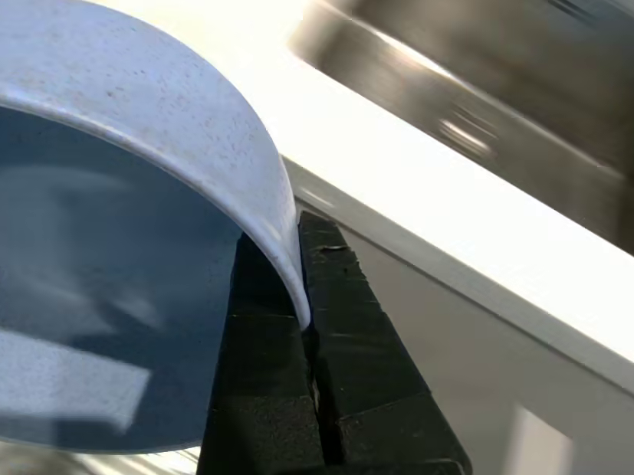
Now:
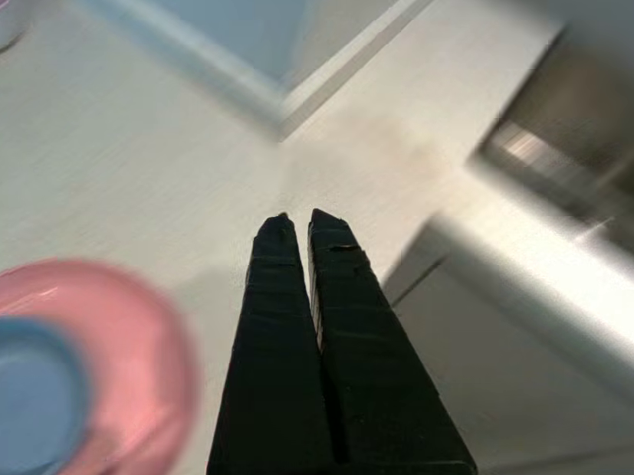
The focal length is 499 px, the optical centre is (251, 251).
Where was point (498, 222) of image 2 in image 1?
[287, 141]
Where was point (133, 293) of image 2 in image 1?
out of view
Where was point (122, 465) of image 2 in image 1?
out of view
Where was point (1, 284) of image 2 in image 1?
out of view
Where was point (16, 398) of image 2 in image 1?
out of view
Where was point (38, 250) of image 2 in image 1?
out of view
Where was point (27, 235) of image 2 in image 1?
out of view
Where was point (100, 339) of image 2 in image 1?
out of view
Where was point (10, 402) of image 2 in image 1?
out of view
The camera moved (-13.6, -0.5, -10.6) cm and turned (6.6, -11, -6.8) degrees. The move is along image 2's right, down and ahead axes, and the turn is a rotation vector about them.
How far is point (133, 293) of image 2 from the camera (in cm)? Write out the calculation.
Match in image 1: out of view, so can't triangulate
Estimated depth ≈ 39.3 cm
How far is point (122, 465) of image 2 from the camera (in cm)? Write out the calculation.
Match in image 1: out of view, so can't triangulate
Estimated depth ≈ 34.0 cm
